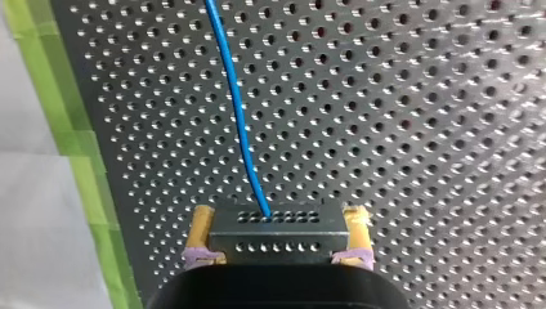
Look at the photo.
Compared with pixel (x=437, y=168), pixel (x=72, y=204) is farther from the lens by eleven centimetres.
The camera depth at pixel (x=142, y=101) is thirty-six centimetres.
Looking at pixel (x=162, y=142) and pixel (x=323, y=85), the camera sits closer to pixel (x=323, y=85).
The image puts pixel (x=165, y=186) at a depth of thirty-nine centimetres.
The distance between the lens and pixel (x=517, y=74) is twenty-eight centimetres.
